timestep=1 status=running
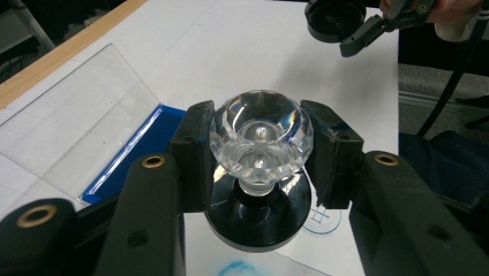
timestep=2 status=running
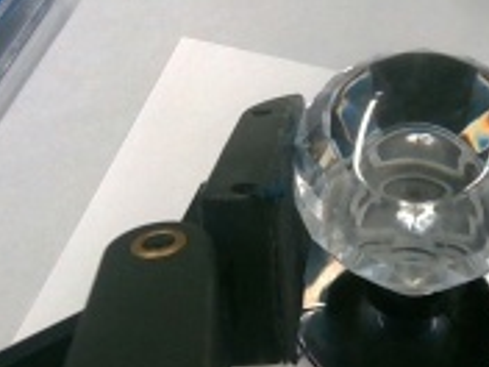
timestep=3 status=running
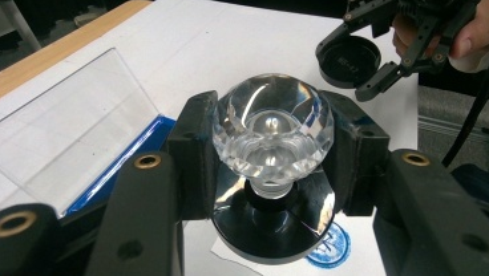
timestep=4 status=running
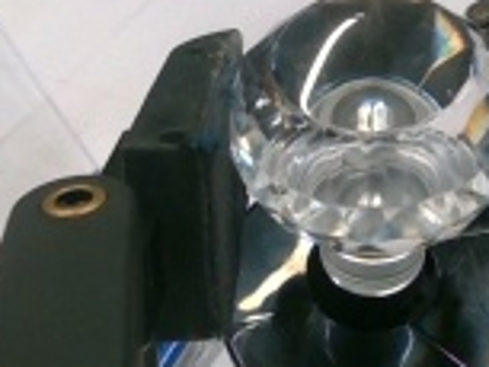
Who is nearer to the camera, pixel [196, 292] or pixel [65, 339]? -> pixel [65, 339]
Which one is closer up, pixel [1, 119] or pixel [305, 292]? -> pixel [305, 292]
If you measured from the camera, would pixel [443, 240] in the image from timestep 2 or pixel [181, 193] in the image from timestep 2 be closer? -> pixel [443, 240] in the image from timestep 2
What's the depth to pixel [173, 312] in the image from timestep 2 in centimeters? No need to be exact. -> 7
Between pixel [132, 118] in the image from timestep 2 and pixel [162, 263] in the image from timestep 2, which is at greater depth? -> pixel [132, 118] in the image from timestep 2
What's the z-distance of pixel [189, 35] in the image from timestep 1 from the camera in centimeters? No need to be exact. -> 44
